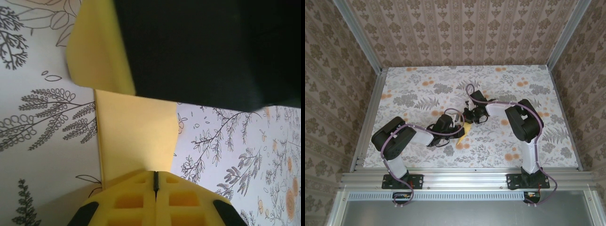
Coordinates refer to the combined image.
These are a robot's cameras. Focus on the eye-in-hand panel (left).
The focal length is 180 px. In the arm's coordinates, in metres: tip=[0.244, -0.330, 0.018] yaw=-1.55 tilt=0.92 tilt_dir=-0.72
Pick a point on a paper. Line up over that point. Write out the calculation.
Paper: at (136, 137)
Where the gripper would land: (146, 178)
Error right in the picture ~ -0.011 m
Error up in the picture ~ 0.022 m
Picture right, in the arm's axes = (cos(yaw), sin(yaw)) = (cos(-1.55), sin(-1.55)) = (0.021, -1.000)
Picture up, in the arm's axes = (-sin(yaw), cos(yaw)) = (1.000, 0.021)
Move = error right * picture right + error up * picture up = -0.011 * (0.021, -1.000) + 0.022 * (1.000, 0.021) = (0.022, 0.011) m
New position = tip + move = (0.244, -0.330) + (0.022, 0.011) = (0.266, -0.319) m
Distance to move = sqrt(0.022**2 + 0.011**2) = 0.025 m
Lined up already (within 0.02 m)? 0.025 >= 0.02, so no
